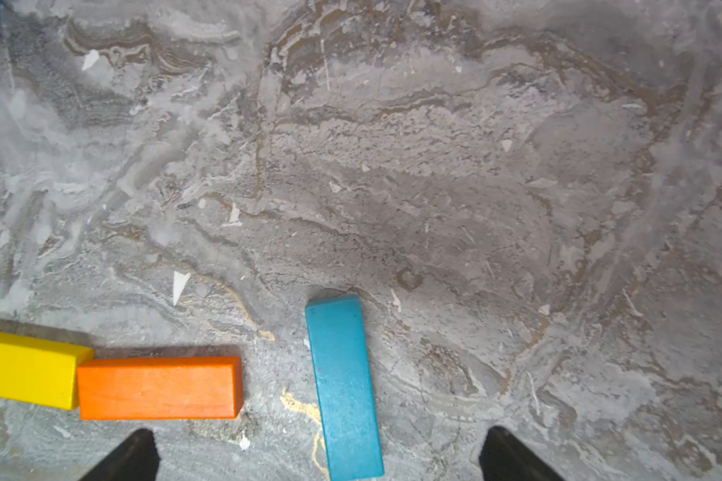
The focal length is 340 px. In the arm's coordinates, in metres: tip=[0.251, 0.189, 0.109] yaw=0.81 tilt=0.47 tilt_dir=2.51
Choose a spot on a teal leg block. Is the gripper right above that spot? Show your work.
Teal leg block: at (347, 388)
Going straight down, the gripper lands at: (335, 358)
Offset right in the picture: about 0.006 m
Offset up in the picture: about -0.015 m
Picture right, in the arm's axes = (cos(yaw), sin(yaw)) = (cos(0.81), sin(0.81)) = (0.689, 0.724)
Picture up, in the arm's axes = (-sin(yaw), cos(yaw)) = (-0.724, 0.689)
Move = offset right * picture right + offset up * picture up = 0.006 * (0.689, 0.724) + (-0.015) * (-0.724, 0.689) = (0.015, -0.006) m
Goal = tip + move = (0.251, 0.189) + (0.015, -0.006) = (0.266, 0.183) m
Length of the move = sqrt(0.015^2 + (-0.006)^2) = 0.016 m
Lined up (within 0.02 m)? 0.016 < 0.02, so yes
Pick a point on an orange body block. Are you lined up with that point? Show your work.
Orange body block: at (159, 388)
Going straight down, the gripper lands at: (335, 358)
Offset right in the picture: about -0.097 m
Offset up in the picture: about -0.019 m
Picture right, in the arm's axes = (cos(yaw), sin(yaw)) = (cos(0.81), sin(0.81)) = (0.689, 0.724)
Picture up, in the arm's axes = (-sin(yaw), cos(yaw)) = (-0.724, 0.689)
Move = offset right * picture right + offset up * picture up = -0.097 * (0.689, 0.724) + (-0.019) * (-0.724, 0.689) = (-0.053, -0.083) m
Goal = tip + move = (0.251, 0.189) + (-0.053, -0.083) = (0.198, 0.106) m
Length of the move = sqrt((-0.053)^2 + (-0.083)^2) = 0.098 m
Lined up (within 0.02 m)? 0.098 >= 0.02, so no
